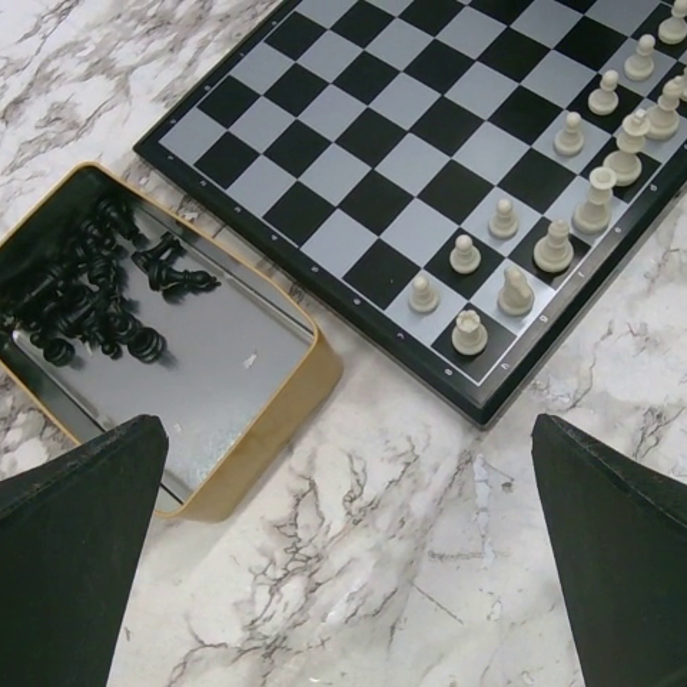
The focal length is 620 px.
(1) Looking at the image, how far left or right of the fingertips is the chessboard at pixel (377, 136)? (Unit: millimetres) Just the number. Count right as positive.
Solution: 10
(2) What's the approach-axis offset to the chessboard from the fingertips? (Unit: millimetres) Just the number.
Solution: 250
